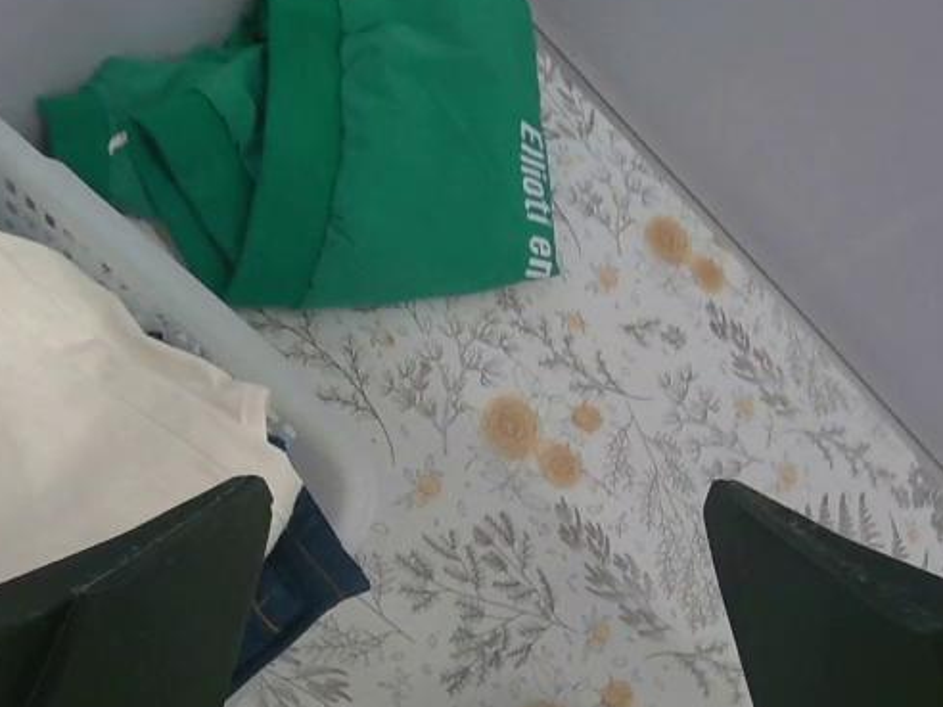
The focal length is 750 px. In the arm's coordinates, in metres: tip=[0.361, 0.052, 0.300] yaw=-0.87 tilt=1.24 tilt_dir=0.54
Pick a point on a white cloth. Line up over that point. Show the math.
White cloth: at (54, 428)
Spot straight below the gripper: (324, 575)
Error right in the picture ≈ -0.102 m
Error up in the picture ≈ 0.054 m
Picture right, in the arm's axes = (cos(yaw), sin(yaw)) = (cos(-0.87), sin(-0.87)) = (0.645, -0.764)
Picture up, in the arm's axes = (-sin(yaw), cos(yaw)) = (0.764, 0.645)
Move = error right × picture right + error up × picture up = -0.102 × (0.645, -0.764) + 0.054 × (0.764, 0.645) = (-0.025, 0.113) m
Target = tip + move = (0.361, 0.052) + (-0.025, 0.113) = (0.336, 0.165) m
Length of the move = √((-0.025)² + 0.113²) = 0.116 m
Lined up before moving (within 0.02 m)? 0.116 ≥ 0.02, so no
